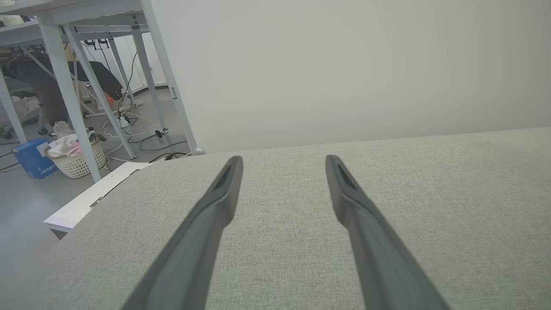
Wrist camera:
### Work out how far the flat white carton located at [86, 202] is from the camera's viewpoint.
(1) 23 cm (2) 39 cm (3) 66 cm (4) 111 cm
3

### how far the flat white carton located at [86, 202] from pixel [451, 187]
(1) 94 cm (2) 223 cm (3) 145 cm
1

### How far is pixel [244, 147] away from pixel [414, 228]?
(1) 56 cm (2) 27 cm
1

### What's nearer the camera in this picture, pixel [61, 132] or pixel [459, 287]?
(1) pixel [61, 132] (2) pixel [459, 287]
2

